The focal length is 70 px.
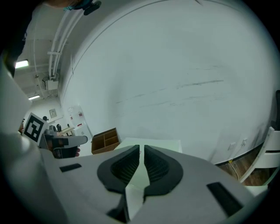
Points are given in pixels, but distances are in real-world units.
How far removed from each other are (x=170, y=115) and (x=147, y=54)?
552 millimetres

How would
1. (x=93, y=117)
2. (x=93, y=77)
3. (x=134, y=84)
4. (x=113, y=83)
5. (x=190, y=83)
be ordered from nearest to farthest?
(x=190, y=83), (x=134, y=84), (x=113, y=83), (x=93, y=77), (x=93, y=117)

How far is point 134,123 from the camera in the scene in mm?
701

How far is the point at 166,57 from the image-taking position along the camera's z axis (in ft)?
1.33

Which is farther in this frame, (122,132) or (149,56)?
(122,132)

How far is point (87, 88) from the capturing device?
0.90 meters

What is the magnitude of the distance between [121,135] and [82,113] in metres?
1.14

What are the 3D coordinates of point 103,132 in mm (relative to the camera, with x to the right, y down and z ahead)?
(-297, 164, 482)

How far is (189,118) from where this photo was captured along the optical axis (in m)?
0.47

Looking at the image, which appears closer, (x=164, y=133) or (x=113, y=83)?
(x=164, y=133)

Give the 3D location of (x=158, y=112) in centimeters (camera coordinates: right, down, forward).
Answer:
(16.0, 0.2, 56.3)

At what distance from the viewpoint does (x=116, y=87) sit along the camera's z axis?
2.160ft

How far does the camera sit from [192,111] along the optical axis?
1.475ft

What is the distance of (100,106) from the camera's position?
0.86 meters

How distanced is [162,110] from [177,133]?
10.41 inches

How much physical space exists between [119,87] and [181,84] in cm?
56.2

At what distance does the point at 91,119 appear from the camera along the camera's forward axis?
1.07m

